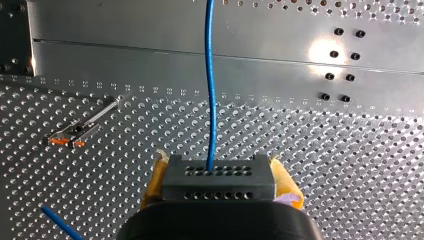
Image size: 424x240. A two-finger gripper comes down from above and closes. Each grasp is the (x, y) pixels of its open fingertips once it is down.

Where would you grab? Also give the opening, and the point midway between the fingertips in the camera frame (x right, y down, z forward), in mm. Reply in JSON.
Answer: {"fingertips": [[73, 118], [77, 148]], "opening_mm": 33, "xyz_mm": [-144, 6, 316]}

